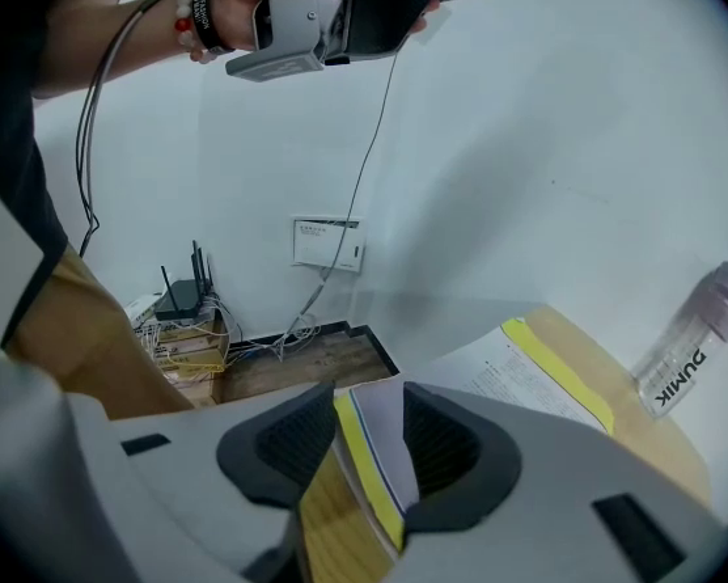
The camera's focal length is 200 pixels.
Is the distance from the camera to the surface at (367, 152) smaller than the distance from the camera to the book near (525, 367)? Answer yes or no.
No.

I'd like the distance from the camera to the surface at (519, 275). Use cm. Digits only.
41.4

Work out how far the surface at (301, 205) is from the camera's viewpoint. Use cm. Digits only.
72.7

What's the front-to-back distance from the surface at (434, 366) to the surface at (218, 286), relative to the camera, in cm? Digits only.
58.3

